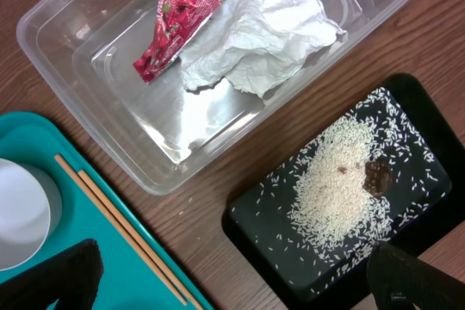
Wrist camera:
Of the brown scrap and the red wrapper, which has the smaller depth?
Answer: The red wrapper
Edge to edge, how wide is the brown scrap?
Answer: 3.1cm
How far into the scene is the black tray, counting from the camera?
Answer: 32.7cm
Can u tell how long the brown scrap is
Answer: 4.6cm
